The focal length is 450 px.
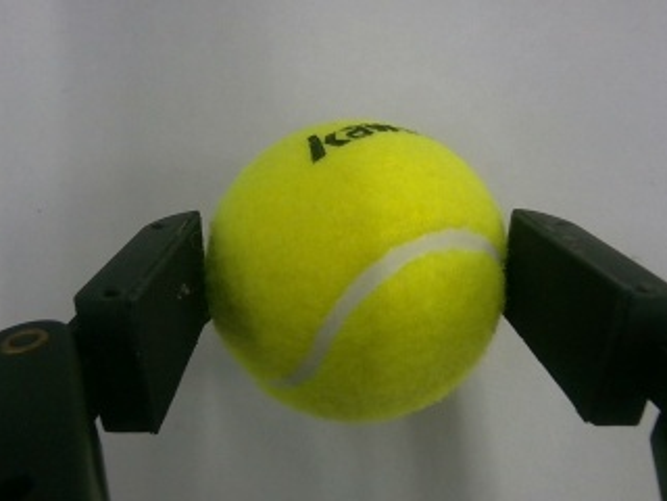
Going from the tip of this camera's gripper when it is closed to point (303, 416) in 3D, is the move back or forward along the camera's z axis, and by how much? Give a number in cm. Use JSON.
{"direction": "forward", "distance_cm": 2.2}

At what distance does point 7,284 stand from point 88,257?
27 millimetres

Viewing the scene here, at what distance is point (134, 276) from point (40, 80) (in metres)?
0.115

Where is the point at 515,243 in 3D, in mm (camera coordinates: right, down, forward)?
(36, -1, 91)

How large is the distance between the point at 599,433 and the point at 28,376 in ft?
0.481

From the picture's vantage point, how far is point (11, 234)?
13.8 centimetres

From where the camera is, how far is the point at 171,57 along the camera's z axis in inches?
5.64

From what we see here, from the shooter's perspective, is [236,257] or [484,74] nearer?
[236,257]

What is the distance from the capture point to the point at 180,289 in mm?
78

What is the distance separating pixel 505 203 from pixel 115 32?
136 mm

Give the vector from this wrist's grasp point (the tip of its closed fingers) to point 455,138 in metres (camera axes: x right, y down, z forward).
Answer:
(0.032, -0.041, 0.030)

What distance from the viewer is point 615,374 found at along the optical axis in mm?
71

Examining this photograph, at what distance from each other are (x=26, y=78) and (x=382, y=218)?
0.461ft

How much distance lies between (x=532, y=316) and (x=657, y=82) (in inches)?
4.26

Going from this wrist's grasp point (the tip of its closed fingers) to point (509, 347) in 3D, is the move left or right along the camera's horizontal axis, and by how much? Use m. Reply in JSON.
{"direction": "right", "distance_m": 0.047}

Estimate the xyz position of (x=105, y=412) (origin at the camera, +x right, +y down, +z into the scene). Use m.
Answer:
(-0.035, 0.024, 0.067)

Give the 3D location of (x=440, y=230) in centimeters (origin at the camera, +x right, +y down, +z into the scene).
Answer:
(1.6, -0.3, 6.7)

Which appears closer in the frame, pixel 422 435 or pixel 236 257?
pixel 236 257

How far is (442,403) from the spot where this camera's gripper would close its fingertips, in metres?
0.052

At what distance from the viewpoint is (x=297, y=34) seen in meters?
0.144

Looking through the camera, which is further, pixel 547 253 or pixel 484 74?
pixel 484 74

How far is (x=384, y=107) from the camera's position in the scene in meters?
0.143

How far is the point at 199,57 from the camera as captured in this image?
0.143 metres

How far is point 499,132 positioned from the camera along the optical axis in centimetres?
14.3

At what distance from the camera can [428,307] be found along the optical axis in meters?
0.067
